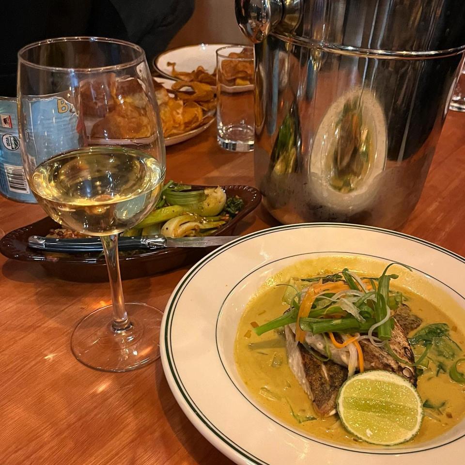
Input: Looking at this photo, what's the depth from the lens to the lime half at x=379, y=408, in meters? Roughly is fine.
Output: 0.44 m
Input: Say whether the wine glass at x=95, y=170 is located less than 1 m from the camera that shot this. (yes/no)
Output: yes
